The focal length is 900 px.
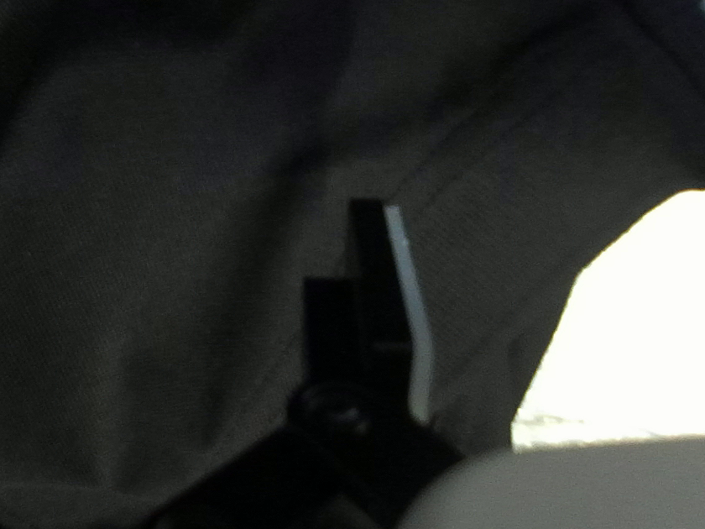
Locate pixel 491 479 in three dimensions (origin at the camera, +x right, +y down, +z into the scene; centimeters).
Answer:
(1.1, 1.8, 7.7)

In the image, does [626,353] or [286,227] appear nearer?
[286,227]

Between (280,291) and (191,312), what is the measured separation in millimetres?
19

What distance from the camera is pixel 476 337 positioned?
17.9 cm

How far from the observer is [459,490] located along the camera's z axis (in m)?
0.076

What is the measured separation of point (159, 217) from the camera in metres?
0.167

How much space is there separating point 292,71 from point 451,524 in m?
0.102

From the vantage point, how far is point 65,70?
0.157 metres

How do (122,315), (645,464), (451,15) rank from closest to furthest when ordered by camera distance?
(645,464) < (451,15) < (122,315)

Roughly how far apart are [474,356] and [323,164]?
4.9 centimetres

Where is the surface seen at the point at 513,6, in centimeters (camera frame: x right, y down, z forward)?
(2.7, -4.4, 15.5)

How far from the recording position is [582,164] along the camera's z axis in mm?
163

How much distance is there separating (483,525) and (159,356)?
12.3 centimetres

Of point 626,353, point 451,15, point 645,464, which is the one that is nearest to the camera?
point 645,464

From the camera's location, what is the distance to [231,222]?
170 millimetres

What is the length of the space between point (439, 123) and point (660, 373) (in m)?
0.084

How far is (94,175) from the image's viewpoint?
0.164 m

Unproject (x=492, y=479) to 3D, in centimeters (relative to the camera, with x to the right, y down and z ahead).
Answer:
(1.1, 1.8, 7.7)

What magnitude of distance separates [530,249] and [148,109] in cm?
7.4

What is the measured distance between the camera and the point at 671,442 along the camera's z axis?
0.080m

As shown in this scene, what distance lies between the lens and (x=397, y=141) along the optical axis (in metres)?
0.164

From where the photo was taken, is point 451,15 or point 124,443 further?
point 124,443

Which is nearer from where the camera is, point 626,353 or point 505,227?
point 505,227
